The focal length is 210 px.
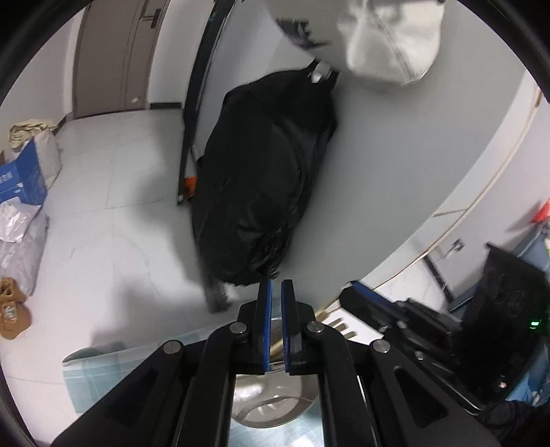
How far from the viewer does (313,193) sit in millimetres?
392

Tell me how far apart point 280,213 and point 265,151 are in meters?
0.097

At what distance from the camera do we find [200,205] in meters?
0.481

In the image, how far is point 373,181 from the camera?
0.279 m

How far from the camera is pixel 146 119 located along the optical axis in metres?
1.444

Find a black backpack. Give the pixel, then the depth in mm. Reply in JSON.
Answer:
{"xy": [261, 179], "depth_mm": 287}

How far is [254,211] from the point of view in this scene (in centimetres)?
32.0

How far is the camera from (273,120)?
0.843 ft

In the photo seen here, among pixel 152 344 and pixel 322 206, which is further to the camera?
pixel 152 344

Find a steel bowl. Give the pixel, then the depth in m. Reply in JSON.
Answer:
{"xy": [275, 402], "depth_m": 0.171}

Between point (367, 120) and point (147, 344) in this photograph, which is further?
point (147, 344)

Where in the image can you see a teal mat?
(93, 375)

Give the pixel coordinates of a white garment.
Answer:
(385, 38)

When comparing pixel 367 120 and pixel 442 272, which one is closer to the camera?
pixel 367 120

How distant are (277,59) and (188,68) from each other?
1771 millimetres

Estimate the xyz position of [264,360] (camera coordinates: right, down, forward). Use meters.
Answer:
(-0.003, 0.041, 0.060)

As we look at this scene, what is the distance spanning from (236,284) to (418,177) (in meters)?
0.412

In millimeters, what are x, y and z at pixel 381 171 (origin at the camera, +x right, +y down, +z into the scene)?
(152, -90, 263)

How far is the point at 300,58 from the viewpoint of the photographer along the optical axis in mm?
338

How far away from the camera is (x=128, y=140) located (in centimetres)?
117.8

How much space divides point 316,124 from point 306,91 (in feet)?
0.198
